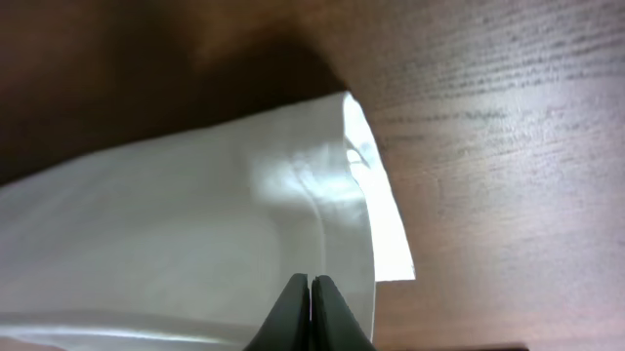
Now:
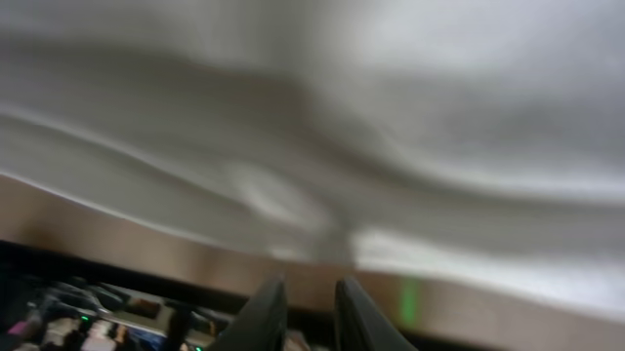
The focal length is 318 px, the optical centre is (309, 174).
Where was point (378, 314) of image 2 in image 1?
on the gripper
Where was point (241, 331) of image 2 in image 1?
on the gripper
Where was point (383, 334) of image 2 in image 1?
on the gripper
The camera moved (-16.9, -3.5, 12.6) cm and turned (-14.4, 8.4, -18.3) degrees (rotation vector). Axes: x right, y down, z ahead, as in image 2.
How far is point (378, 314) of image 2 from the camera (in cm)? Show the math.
In image 1: it moves with the camera, so can't triangulate
Depth ≈ 6.8 cm
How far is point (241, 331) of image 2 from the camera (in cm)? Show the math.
In image 1: it moves with the camera, so can't triangulate
Depth ≈ 6.0 cm
